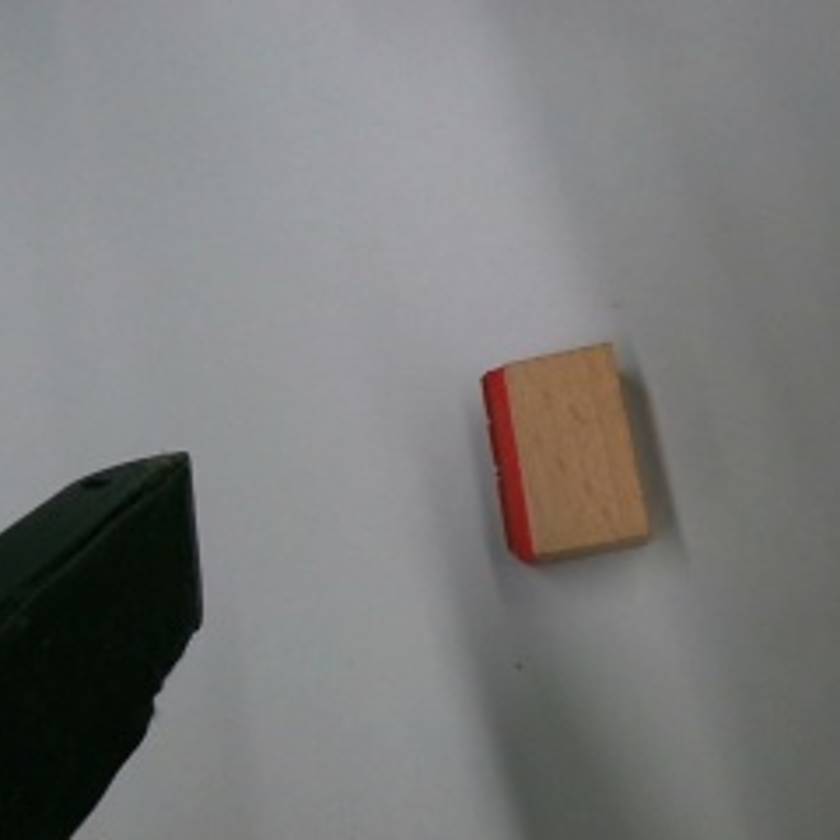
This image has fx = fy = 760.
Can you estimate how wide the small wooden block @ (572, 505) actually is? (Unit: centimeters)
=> 2.4 centimeters
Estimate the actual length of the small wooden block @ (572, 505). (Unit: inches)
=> 1.4 inches
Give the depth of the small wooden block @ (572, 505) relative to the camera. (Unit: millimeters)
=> 131 millimeters
